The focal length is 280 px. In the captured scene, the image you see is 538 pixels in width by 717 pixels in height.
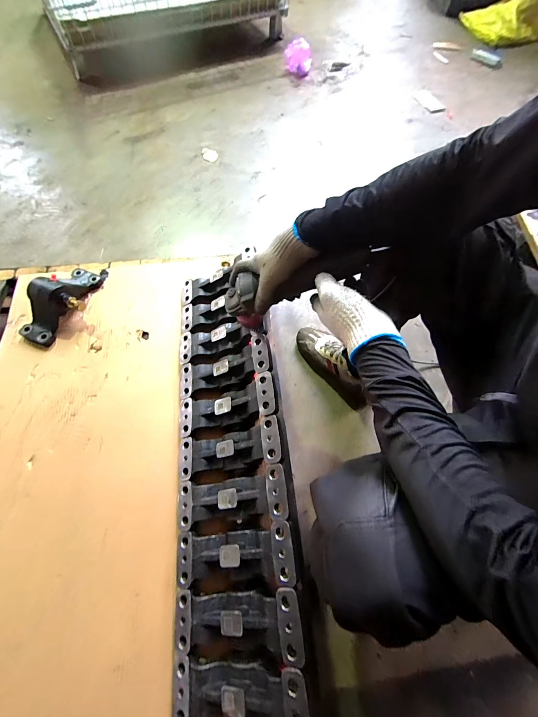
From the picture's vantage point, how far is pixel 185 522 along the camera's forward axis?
51.5 centimetres

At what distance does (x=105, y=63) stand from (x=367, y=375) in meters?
1.885

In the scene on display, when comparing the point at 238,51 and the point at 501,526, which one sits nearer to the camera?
the point at 501,526

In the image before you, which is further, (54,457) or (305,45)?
(305,45)

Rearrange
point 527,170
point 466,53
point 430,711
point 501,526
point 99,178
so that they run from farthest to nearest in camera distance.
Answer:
point 466,53, point 99,178, point 430,711, point 527,170, point 501,526

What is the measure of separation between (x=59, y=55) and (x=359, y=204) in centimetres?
189.3

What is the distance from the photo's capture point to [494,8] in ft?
4.661

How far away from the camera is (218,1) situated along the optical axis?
46.97 inches

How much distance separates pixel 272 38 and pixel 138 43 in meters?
0.680

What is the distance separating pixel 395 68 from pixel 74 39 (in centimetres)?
143.9

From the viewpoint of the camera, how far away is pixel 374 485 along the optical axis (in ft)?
0.907

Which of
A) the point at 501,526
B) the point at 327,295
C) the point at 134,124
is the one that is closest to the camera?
the point at 501,526

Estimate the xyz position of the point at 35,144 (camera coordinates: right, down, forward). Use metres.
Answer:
(-0.931, -0.853, 1.124)

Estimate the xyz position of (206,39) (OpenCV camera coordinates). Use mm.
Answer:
(-295, -1507, 1331)

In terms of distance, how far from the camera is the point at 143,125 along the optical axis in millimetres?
1172

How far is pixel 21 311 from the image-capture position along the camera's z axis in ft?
2.323

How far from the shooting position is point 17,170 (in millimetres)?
1061

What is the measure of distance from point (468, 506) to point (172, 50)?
6.578ft

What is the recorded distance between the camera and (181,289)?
2.415 ft

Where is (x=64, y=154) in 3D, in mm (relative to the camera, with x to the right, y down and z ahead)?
(-801, -796, 1101)

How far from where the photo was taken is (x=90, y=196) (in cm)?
103.2

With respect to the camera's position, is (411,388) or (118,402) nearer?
(411,388)

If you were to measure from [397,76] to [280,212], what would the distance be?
1.014 metres
